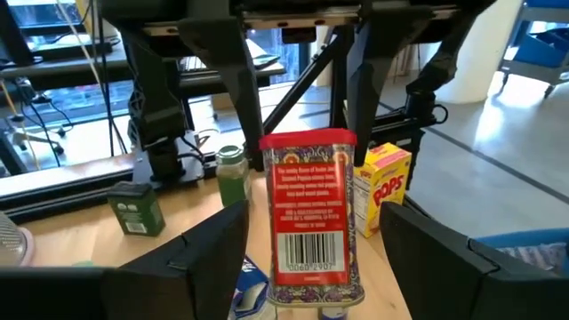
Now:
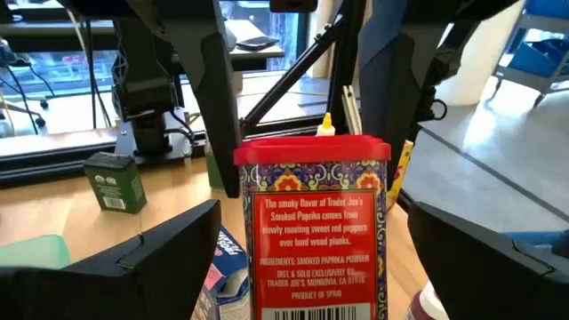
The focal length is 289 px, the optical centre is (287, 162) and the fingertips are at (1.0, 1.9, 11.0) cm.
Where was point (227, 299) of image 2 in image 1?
[244, 312]
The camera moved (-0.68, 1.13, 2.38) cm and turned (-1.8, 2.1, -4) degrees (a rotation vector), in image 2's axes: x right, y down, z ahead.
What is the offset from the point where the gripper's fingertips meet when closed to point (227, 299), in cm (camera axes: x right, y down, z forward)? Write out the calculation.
Match in image 1: (244, 312)
Lens distortion: small
With the camera's turn undone = (244, 312) rotated by (1.8, -2.1, 4) degrees = (224, 298)
Shift in x = 224 - 227 = -3 px, too small to triangulate
Depth: about 19.2 cm
Right of the camera = (x - centre x) * depth / focal length = (227 - 287) * 19.2 / 289 = -4.0 cm
Down from the camera = (y - centre y) * depth / focal length = (299 - 162) * 19.2 / 289 = 9.1 cm
Offset = (right, down, depth) - fingertips = (-4.0, 9.1, 19.2) - (1.0, 1.9, 11.0) = (-5.0, 7.2, 8.2) cm
Between the fingers? no
